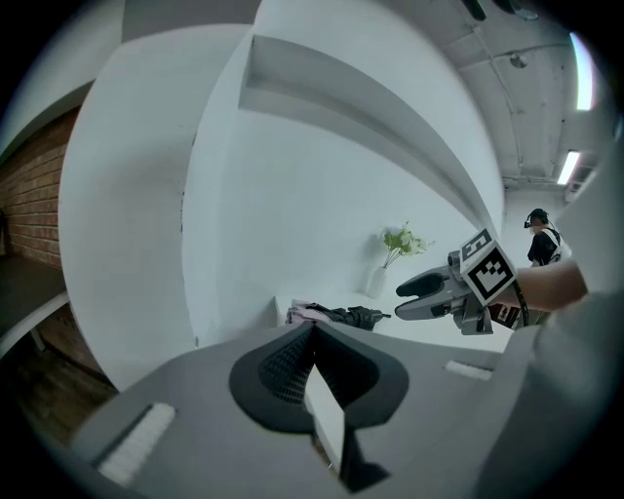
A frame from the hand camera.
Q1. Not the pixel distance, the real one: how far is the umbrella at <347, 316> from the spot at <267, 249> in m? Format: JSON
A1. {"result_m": 0.286}

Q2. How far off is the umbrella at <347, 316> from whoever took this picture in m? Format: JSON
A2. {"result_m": 0.322}

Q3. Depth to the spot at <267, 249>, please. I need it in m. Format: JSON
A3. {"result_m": 0.426}

